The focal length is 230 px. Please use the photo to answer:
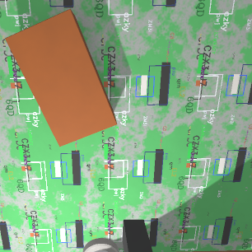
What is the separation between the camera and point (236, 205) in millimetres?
573

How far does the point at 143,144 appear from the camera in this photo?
0.49 metres

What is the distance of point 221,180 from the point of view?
0.55 metres

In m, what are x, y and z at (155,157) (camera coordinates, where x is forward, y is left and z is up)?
(0.506, -0.061, -0.066)

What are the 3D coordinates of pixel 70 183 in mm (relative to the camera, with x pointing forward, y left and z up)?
(502, 125, -129)

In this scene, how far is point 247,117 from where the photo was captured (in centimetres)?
50.2

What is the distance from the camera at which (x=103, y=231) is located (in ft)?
1.82

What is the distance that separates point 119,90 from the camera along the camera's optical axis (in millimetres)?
450

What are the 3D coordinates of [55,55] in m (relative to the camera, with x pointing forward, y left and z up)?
(0.337, 0.107, 0.106)

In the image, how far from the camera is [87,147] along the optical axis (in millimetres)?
479

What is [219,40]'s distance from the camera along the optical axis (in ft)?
1.46

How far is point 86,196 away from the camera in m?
0.52

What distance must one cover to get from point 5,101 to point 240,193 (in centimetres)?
55.2

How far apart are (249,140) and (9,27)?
52.4 cm
